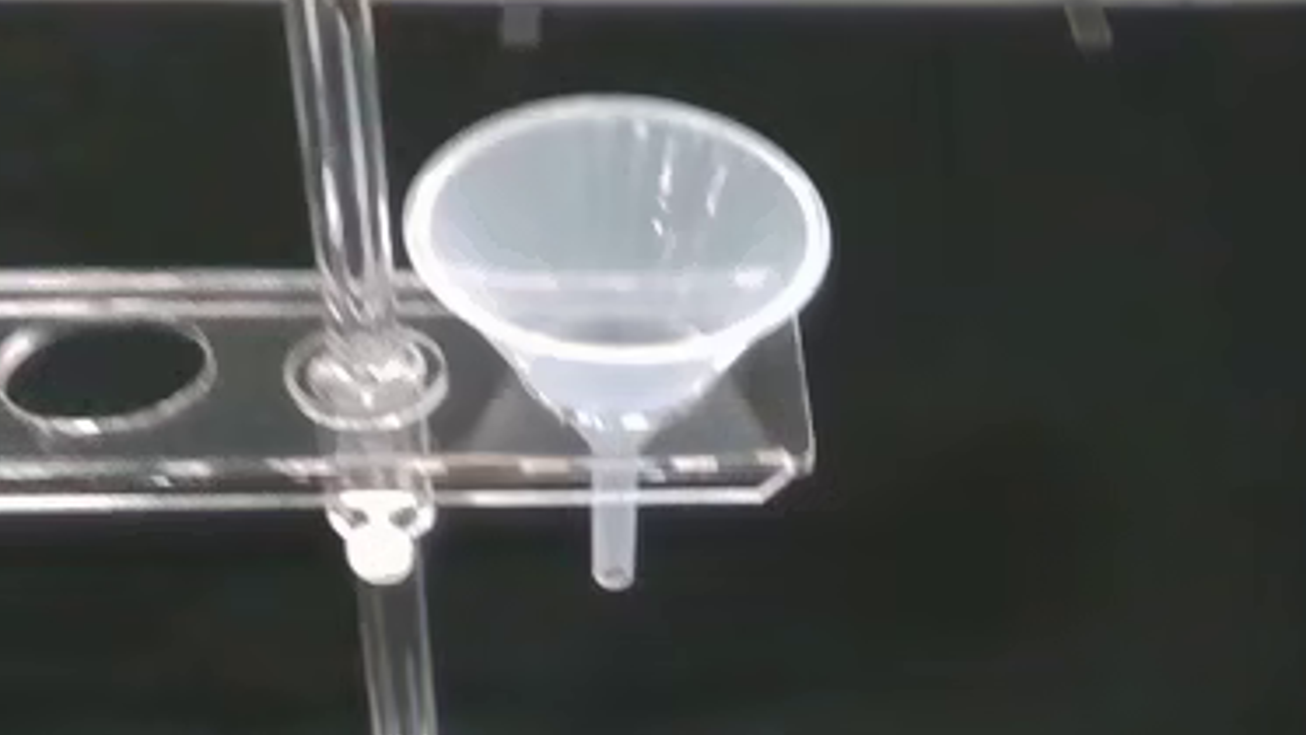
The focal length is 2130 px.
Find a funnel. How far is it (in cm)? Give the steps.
Location: (624, 236)
Opposite edges: (520, 373), (816, 199)
Size in pixels = sqrt((816 - 520)**2 + (373 - 199)**2) = 343 px
Physical size ~ 7.7 cm
Depth = focal length * physical size / size in pixels = 2130 * 7.7 / 343 = 47.8 cm
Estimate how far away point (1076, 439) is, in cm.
78.2
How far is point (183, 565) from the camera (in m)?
0.704
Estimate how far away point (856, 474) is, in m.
0.759
